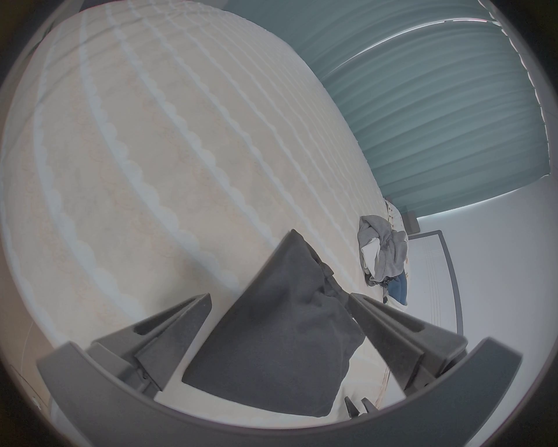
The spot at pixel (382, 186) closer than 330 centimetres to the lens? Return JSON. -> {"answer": true}
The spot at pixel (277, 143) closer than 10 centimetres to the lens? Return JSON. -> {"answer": false}
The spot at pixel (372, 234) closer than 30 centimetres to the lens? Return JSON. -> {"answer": false}
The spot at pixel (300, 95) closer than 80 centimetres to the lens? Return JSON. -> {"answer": true}
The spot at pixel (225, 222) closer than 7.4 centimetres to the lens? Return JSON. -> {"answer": false}
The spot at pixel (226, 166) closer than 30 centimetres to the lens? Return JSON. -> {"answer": true}
